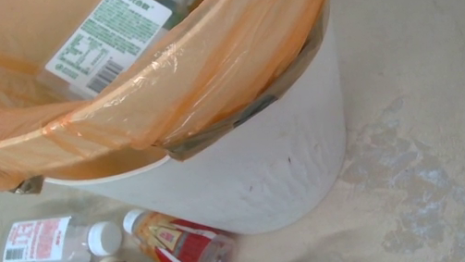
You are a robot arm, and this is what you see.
Guess how far the white cap at pixel (104, 239) is from the lens. Answer in millimetres. Tell me briefly.
429mm.
Guess how far the green-and-white label at pixel (122, 26) is from the lens. Answer in millimetres. Tell me briefly.
281mm.
The white cap at pixel (104, 239): how wide (millimetres)? Tell me briefly.
That'd be about 39mm.
Give an estimate of the distance between the green-and-white label at pixel (122, 26) and the white cap at pixel (104, 239). Answer in millimetres. Tell me briefly.
roughly 258mm
